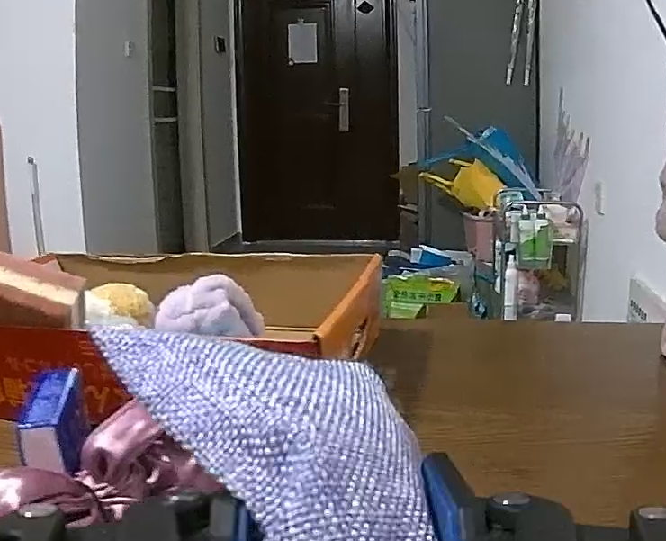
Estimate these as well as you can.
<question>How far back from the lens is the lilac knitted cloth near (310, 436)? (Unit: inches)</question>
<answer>About 4.5 in.</answer>
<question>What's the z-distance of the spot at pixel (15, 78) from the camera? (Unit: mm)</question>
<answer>About 2729 mm.</answer>
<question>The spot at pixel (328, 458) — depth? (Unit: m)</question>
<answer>About 0.112 m.</answer>
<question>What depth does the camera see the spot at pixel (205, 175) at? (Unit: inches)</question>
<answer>About 168.9 in.</answer>
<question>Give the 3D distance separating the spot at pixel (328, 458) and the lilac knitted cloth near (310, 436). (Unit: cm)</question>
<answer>About 0.6 cm.</answer>
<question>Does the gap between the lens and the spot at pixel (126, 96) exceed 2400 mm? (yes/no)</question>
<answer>Yes.</answer>
